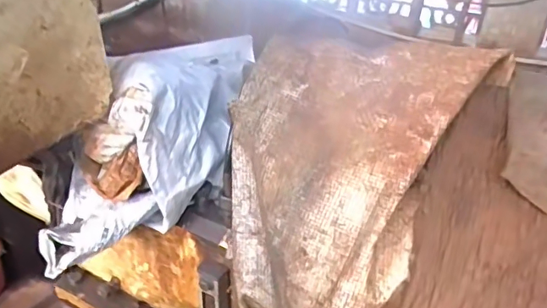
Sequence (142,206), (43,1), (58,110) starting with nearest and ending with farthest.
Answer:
(43,1)
(58,110)
(142,206)

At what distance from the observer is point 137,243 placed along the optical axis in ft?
2.158

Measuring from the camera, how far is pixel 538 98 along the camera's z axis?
407 millimetres

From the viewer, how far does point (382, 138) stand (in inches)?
15.91

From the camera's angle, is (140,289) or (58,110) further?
(140,289)

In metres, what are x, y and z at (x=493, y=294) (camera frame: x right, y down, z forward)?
(0.169, 0.109, 0.376)

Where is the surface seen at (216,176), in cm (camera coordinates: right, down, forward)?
(-6.8, 2.7, 57.7)

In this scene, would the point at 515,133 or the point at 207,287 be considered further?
the point at 207,287

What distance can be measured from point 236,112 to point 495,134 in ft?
0.777

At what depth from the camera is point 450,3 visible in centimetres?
270.5

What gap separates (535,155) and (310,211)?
18.5cm

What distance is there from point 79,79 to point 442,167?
1.101 ft

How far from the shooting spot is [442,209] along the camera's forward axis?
1.276 ft

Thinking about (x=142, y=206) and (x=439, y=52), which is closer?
(x=439, y=52)

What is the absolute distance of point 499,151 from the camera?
16.05 inches

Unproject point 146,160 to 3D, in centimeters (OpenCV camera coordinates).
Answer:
(-12.6, 0.6, 48.1)

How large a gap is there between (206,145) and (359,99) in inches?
7.83

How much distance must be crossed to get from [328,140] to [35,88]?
10.03 inches

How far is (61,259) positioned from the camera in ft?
1.672

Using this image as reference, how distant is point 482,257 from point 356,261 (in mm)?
98

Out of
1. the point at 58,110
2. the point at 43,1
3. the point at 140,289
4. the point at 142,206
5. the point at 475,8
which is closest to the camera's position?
the point at 43,1

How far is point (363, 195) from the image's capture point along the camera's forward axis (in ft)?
1.288

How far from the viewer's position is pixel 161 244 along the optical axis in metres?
0.629
